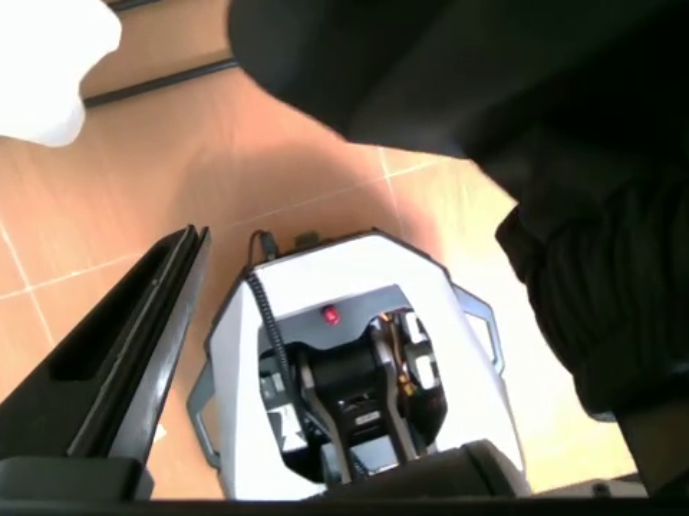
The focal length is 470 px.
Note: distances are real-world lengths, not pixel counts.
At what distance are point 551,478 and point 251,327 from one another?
966 mm

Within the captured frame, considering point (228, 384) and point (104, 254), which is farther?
point (104, 254)

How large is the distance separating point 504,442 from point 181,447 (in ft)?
2.35

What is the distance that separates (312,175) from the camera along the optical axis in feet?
3.51

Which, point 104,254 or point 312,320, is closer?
point 312,320

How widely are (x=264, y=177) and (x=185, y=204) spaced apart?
0.604 feet

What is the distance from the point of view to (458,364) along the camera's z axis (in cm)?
89.3

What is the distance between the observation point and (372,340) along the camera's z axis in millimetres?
933

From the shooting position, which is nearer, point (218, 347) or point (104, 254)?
point (218, 347)

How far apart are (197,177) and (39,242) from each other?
36.0cm

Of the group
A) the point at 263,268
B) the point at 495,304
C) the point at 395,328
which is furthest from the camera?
the point at 495,304

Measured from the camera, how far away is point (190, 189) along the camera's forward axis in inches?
40.80

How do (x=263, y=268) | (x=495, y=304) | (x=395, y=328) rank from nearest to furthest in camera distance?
(x=263, y=268) < (x=395, y=328) < (x=495, y=304)

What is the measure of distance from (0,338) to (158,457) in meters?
0.43

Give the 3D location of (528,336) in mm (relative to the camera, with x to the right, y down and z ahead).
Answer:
(470, 199, 1203)

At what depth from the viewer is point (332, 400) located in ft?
3.01

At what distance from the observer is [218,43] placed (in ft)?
3.28

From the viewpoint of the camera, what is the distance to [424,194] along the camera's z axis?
111.4cm

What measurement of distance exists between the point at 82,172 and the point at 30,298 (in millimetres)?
295

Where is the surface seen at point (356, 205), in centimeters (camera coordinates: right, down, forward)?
(2.7, -12.3, 109.5)

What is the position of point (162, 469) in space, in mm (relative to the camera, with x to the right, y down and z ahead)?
(-426, 495, 1091)

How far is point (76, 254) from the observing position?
3.304 ft

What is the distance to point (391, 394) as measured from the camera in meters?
0.89
